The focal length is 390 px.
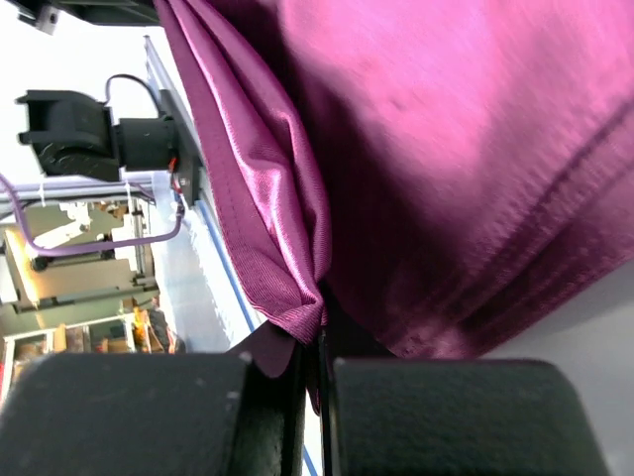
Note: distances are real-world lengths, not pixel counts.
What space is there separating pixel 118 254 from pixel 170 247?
841mm

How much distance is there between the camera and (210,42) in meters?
0.169

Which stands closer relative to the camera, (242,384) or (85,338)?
(242,384)

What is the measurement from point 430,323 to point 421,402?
101 mm

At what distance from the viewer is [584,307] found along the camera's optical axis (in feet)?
0.283

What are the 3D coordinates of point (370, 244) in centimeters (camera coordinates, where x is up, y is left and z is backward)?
(-0.3, -2.0, -14.7)

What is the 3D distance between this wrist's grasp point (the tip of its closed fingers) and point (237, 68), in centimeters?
9.5

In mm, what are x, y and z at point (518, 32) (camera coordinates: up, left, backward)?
(49, -48, -92)

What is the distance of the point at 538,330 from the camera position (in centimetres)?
9.6

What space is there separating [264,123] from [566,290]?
11.5 centimetres

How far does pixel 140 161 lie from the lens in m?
0.449

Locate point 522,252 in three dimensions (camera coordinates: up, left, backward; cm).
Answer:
(-0.4, -5.0, -9.5)

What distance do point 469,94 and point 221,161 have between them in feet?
0.290

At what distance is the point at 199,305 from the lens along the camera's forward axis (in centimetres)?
49.0

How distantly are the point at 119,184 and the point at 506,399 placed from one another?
87.7cm

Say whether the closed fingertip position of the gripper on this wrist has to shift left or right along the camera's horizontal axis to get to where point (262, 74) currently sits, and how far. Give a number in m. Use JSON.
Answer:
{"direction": "left", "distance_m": 0.020}

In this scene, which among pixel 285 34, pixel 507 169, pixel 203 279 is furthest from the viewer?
pixel 203 279

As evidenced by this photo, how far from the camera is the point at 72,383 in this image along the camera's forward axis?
3.2cm

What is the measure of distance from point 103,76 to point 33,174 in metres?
0.215

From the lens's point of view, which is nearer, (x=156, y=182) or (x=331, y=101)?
(x=331, y=101)

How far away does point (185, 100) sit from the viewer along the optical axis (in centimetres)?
44.8

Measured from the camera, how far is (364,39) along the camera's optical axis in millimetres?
133

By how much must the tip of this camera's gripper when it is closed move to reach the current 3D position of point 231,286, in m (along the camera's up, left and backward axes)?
(-0.025, 0.075, -0.196)

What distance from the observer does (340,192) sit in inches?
6.25

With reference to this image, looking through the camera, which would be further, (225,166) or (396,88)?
(225,166)

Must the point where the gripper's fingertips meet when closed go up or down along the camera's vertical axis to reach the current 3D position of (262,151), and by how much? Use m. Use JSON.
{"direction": "up", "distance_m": 0.049}

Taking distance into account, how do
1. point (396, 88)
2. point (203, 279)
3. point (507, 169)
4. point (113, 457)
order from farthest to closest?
point (203, 279)
point (396, 88)
point (507, 169)
point (113, 457)
